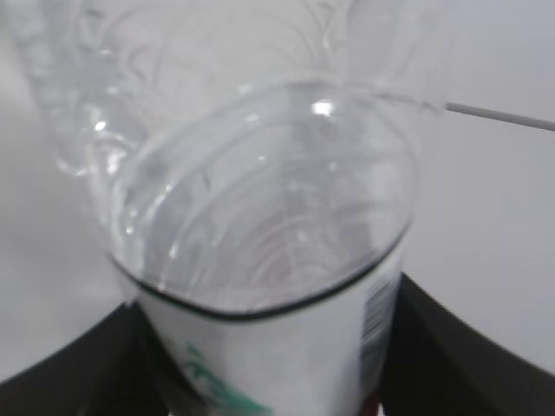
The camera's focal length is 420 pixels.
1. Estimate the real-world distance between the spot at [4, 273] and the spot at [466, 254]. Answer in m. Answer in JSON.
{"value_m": 0.25}
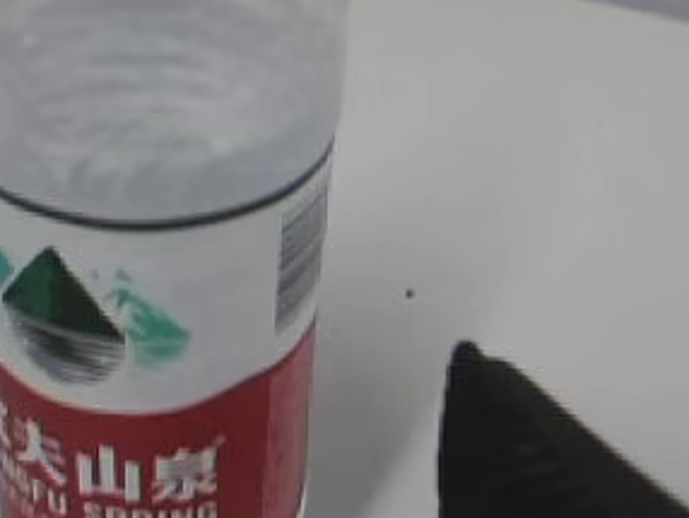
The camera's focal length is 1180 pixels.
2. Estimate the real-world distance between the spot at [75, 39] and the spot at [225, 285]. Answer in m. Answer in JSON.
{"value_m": 0.04}
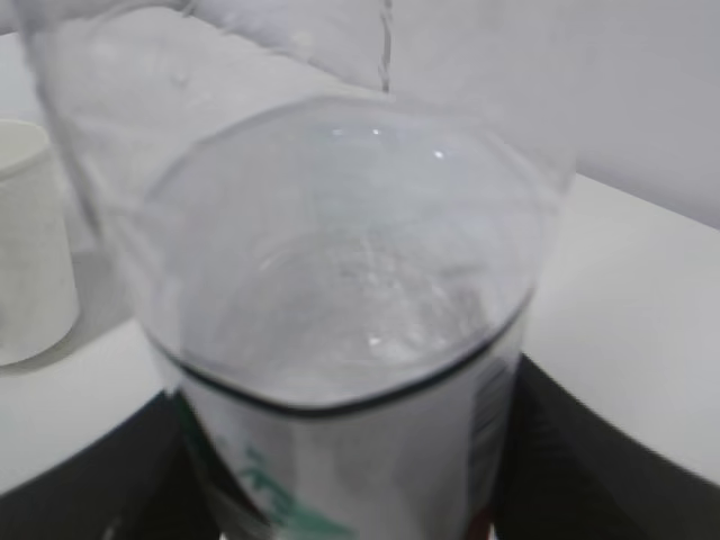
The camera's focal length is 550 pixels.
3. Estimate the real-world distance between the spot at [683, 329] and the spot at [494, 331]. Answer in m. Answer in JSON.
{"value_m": 0.09}
